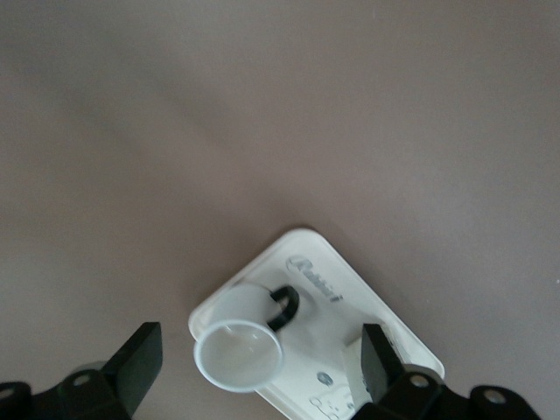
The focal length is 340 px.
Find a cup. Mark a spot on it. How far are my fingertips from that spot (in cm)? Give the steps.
Where the fingertips would meet: at (261, 341), depth ~ 16.4 cm
Cup: at (238, 352), depth ~ 42.4 cm
Ahead = object depth - fingertip depth = 42.4 - 16.4 = 26.0 cm
Right of the fingertips ~ -4.5 cm
Down from the fingertips ~ 11.1 cm
Straight-line distance = sqrt(ahead**2 + right**2 + down**2) = sqrt(26.0**2 + (-4.5)**2 + 11.1**2) = 28.6 cm
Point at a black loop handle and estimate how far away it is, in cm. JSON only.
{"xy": [286, 292], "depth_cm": 41.2}
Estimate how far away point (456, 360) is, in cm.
46.1
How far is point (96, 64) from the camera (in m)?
0.355
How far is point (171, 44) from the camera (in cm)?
34.8
